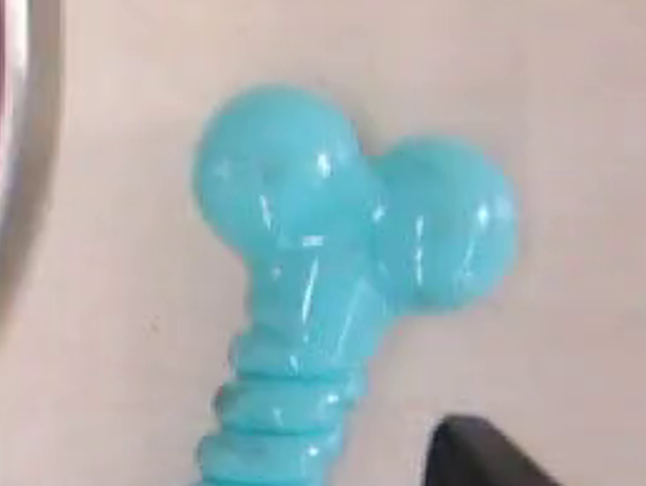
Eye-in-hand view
<question>Point to the turquoise bone.</question>
<answer>[264, 477]</answer>
